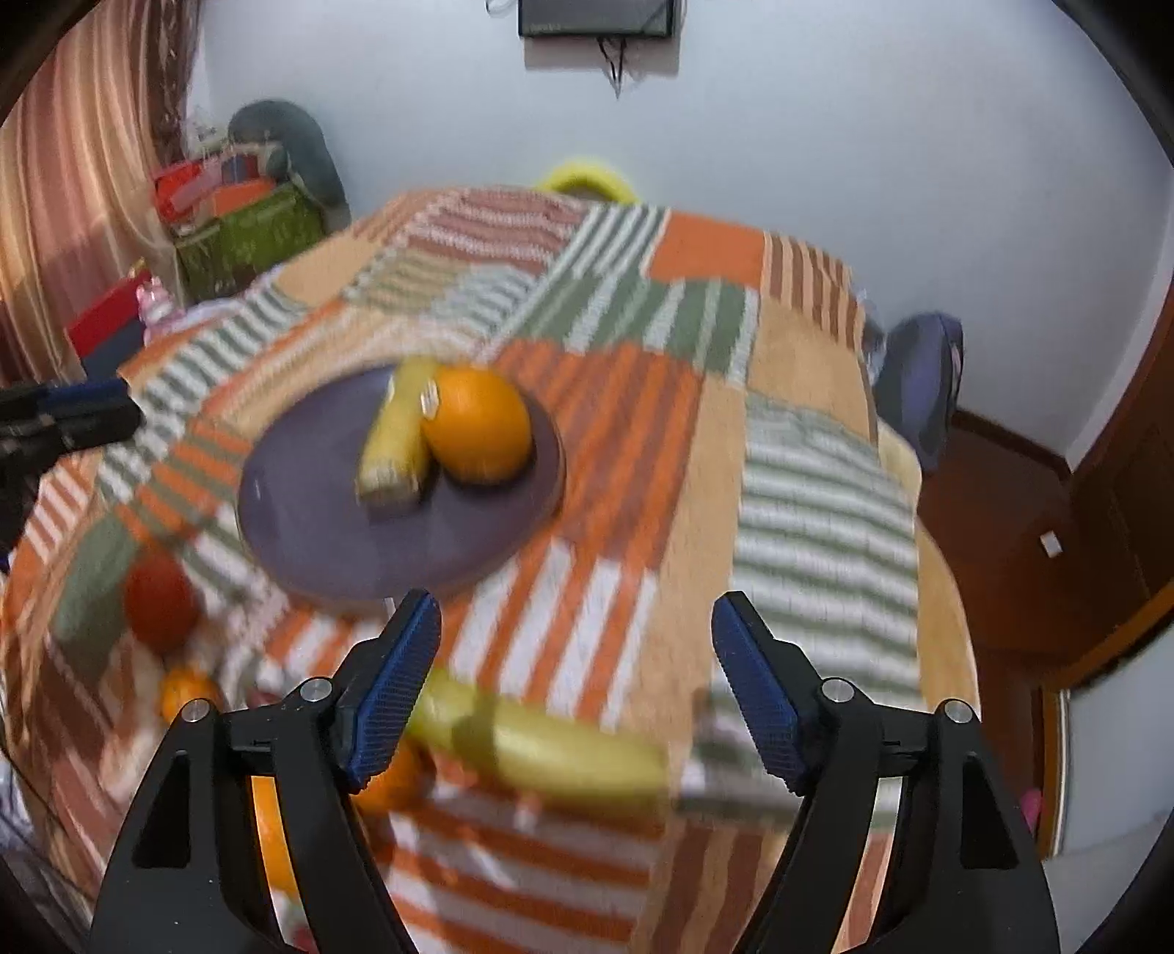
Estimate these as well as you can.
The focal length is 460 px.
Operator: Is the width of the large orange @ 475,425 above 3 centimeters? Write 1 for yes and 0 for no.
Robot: 1
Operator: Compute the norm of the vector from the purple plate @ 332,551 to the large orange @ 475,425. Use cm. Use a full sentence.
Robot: The distance from the purple plate @ 332,551 to the large orange @ 475,425 is 10.1 centimeters.
